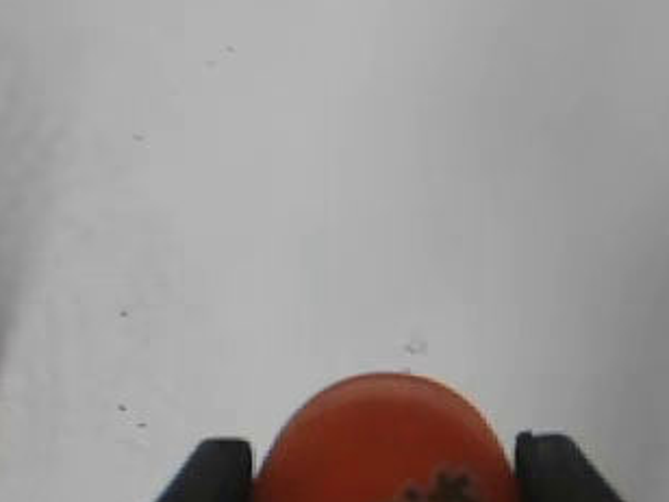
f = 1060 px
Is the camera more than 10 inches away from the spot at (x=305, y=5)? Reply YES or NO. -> YES.
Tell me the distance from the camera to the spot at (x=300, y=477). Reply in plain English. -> Close to 4.1 inches.
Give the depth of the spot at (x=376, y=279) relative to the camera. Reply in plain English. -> 15.8 inches or so.
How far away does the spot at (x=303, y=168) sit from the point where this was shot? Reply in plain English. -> Its depth is about 16.0 inches.
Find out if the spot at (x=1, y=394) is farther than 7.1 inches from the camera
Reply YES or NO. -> YES.
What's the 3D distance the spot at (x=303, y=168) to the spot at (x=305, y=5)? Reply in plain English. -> ~2.5 inches
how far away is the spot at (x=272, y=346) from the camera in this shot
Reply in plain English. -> Looks like 15.9 inches.
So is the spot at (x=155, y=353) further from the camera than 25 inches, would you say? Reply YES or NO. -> NO.
